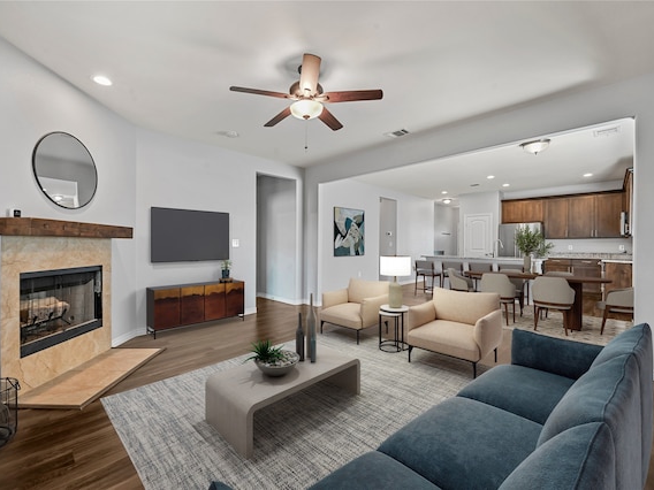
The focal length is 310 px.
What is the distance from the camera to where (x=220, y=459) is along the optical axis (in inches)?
73.7

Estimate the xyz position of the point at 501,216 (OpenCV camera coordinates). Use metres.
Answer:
(4.88, -0.80, 9.12)

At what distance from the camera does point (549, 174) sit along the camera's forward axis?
698 cm

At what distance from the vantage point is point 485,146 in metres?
4.05

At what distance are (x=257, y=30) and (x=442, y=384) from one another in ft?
11.0

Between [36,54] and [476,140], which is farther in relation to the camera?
[476,140]

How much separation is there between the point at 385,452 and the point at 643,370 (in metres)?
1.15

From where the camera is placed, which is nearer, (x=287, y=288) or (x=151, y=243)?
(x=151, y=243)

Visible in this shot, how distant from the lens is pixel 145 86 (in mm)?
3162

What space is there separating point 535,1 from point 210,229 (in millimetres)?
4576

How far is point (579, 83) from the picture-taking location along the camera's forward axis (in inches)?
128

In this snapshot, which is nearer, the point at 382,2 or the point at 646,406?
the point at 646,406

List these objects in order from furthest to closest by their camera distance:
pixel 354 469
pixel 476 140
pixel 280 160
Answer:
pixel 280 160, pixel 476 140, pixel 354 469

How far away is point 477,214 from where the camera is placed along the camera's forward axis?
9332 millimetres

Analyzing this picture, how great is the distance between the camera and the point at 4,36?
240cm

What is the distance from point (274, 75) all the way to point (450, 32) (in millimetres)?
1538

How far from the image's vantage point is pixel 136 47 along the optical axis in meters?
2.53

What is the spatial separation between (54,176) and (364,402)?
11.8 ft

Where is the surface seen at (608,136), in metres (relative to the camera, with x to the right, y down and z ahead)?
(3.98, -1.55, 4.68)

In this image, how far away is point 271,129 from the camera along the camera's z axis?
14.3ft

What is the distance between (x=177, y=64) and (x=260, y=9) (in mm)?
1091

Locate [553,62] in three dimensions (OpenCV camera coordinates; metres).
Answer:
(1.98, -1.61, 2.88)

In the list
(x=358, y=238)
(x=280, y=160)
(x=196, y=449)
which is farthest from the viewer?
(x=358, y=238)
